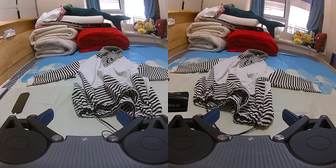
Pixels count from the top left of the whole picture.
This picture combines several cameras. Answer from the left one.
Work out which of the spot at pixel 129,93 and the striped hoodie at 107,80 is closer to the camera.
the spot at pixel 129,93

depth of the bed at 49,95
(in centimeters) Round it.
49 centimeters

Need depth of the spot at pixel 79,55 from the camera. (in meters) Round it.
0.96 meters

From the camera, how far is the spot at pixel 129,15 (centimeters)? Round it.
172 centimeters

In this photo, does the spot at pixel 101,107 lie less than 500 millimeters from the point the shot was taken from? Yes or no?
yes

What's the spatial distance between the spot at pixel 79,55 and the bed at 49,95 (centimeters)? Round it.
60 centimeters

